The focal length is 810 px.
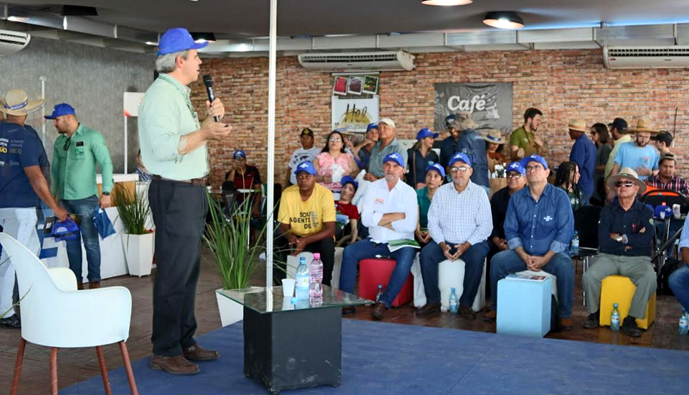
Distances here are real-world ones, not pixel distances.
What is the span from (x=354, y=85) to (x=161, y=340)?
990cm

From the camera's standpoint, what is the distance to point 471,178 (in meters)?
9.00

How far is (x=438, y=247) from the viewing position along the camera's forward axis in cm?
662

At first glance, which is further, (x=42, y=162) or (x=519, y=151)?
(x=519, y=151)

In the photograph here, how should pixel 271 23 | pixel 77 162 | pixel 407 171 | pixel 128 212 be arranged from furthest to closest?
pixel 407 171 > pixel 128 212 > pixel 77 162 > pixel 271 23

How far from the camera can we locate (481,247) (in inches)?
255

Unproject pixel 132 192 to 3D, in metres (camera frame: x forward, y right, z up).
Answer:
(8.57, -2.23, 0.05)

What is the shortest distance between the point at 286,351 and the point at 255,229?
647cm

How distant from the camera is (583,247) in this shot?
24.3 feet

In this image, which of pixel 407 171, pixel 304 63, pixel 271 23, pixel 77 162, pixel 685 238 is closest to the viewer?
pixel 271 23

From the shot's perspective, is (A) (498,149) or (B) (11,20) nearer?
(B) (11,20)

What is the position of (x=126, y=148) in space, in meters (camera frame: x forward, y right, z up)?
(11.66, -3.12, 0.70)

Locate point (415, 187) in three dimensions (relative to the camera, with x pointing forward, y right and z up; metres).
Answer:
(8.63, 0.76, 0.11)

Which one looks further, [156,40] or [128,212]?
[156,40]

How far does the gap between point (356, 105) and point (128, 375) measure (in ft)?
34.5

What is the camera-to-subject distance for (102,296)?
3.28 meters

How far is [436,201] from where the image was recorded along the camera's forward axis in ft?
22.0

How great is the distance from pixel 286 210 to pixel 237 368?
2.57 meters

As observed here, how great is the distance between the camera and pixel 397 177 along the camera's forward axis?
683 centimetres

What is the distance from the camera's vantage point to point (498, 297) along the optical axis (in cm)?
566

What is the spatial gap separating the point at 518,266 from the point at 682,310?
1550 millimetres

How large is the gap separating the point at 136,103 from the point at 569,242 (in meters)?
7.51

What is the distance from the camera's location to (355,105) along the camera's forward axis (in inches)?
537
